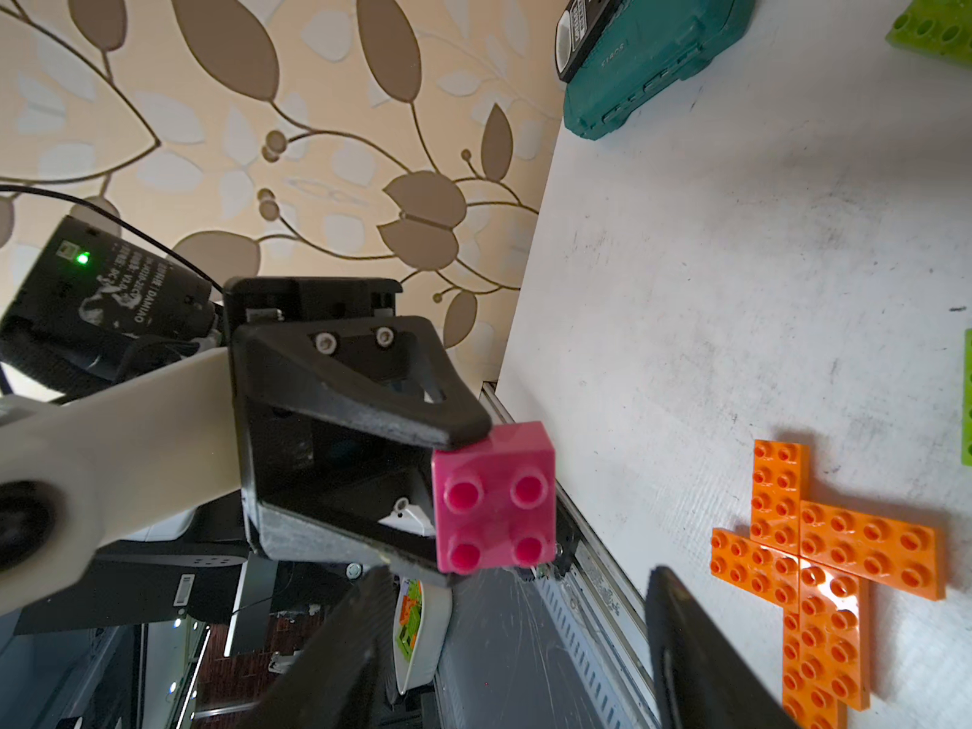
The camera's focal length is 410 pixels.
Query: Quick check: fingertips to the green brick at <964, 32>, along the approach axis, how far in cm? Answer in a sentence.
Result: It's 20.8 centimetres.
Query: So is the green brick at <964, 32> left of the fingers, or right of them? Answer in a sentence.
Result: The answer is right.
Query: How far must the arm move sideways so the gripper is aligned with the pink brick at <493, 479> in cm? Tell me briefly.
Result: 0.7 centimetres to the left, approximately.
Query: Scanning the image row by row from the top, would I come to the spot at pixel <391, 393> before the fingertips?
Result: Yes.
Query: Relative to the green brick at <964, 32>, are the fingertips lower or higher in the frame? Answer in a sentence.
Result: In the frame, the fingertips appear lower than the green brick at <964, 32>.
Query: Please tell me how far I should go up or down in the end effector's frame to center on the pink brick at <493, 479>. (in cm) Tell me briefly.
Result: 1.6 centimetres up in the wrist view.
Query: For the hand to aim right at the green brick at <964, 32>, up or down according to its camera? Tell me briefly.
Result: Should be up.
